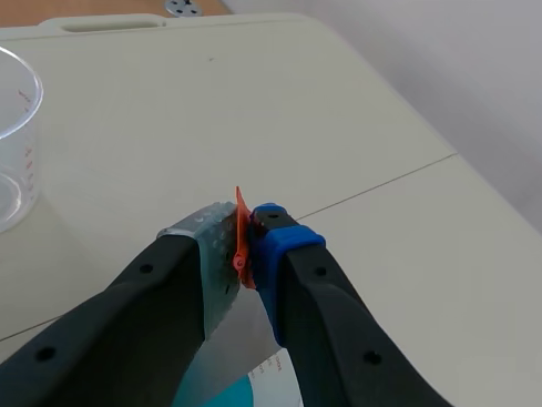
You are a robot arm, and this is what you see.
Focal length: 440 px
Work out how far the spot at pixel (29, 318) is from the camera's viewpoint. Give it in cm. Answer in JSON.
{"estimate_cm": 24.1}
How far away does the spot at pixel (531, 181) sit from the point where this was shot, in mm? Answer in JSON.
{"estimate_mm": 545}
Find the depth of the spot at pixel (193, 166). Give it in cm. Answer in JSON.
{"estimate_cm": 34.4}
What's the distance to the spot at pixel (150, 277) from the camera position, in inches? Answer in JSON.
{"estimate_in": 3.4}
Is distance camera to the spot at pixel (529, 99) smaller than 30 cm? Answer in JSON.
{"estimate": false}
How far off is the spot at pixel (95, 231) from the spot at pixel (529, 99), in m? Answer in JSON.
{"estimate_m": 0.513}
